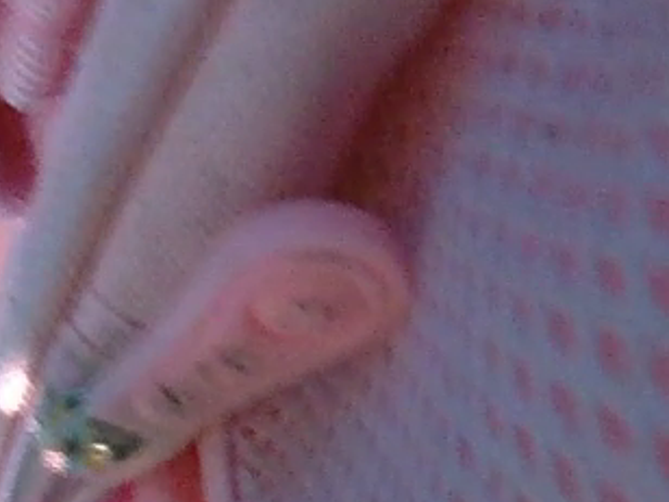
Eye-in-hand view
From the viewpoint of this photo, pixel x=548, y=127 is 7.5 centimeters away.
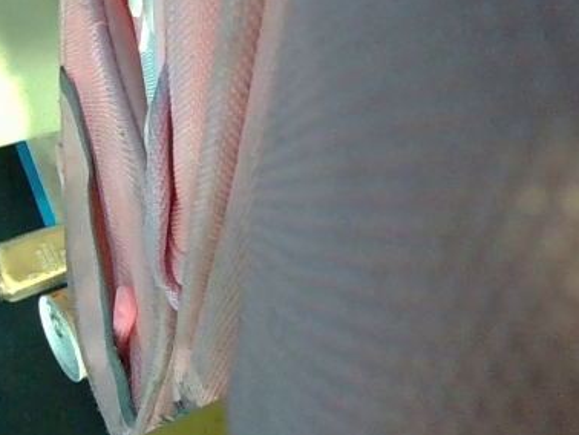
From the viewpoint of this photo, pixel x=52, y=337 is 50.8 centimeters away.
